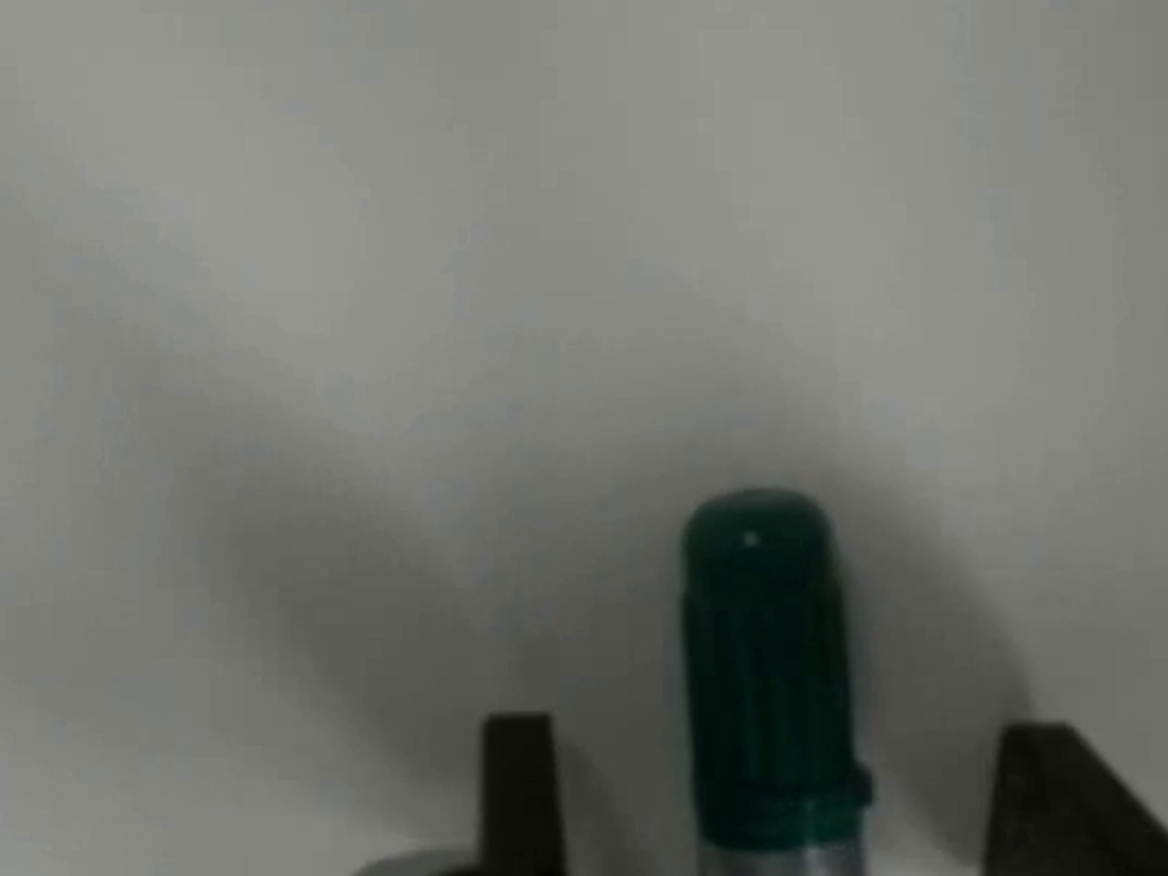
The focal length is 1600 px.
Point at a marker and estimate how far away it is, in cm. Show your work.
Position in the image: (783, 789)
Opposite edges: (700, 832), (861, 822)
Apparent span = √((861 - 700)² + (832 - 822)²) = 161 px
Actual span ≈ 1.6 cm
Distance from the camera = focal length · actual span / apparent span = 1600 · 1.6 / 161 = 15.9 cm
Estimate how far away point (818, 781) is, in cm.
15.7
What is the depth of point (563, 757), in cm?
17.1
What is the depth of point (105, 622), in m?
0.171
